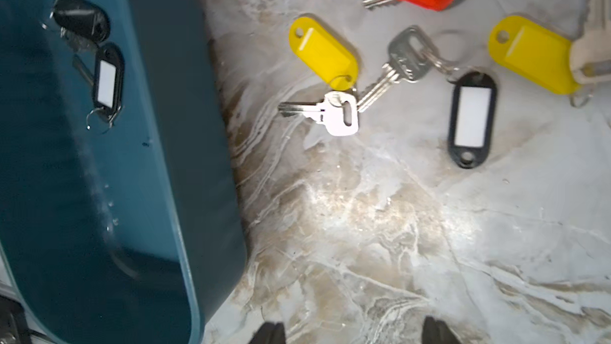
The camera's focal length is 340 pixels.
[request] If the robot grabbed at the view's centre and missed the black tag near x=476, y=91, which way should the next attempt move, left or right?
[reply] right
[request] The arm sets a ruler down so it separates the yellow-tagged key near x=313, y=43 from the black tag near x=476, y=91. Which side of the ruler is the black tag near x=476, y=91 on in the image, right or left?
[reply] right
